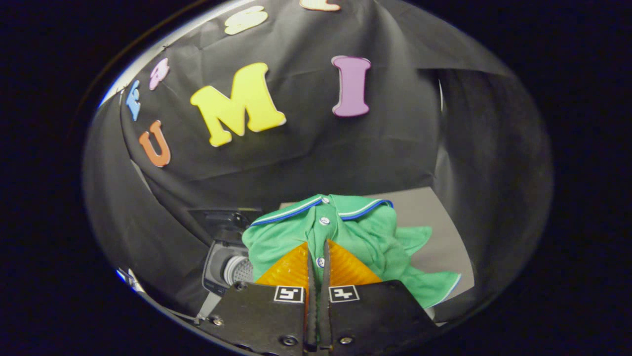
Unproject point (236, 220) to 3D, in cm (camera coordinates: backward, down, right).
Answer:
(-43.1, 14.4, -26.2)

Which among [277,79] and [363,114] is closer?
[277,79]

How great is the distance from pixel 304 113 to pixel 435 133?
632 millimetres

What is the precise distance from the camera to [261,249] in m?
0.14

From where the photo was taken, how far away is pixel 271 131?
1.944 feet

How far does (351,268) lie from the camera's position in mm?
91

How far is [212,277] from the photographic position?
1.320 feet

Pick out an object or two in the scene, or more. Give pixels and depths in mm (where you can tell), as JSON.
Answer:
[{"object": "green polo shirt", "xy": [366, 232]}, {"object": "small washing machine", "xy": [222, 270], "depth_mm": 473}]

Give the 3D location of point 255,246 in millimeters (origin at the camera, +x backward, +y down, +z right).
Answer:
(-136, 76, -66)

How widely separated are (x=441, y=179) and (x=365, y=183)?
1.532 feet

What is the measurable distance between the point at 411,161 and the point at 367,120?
35.2 cm

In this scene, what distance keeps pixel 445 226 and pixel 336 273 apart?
1.287ft

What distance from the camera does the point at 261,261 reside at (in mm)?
127

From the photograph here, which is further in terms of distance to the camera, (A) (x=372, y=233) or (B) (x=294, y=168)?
(B) (x=294, y=168)

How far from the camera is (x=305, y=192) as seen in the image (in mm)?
791

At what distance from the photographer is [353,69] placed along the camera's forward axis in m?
0.44

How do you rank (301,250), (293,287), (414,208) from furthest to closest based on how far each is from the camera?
1. (414,208)
2. (301,250)
3. (293,287)

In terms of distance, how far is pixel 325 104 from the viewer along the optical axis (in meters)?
0.54
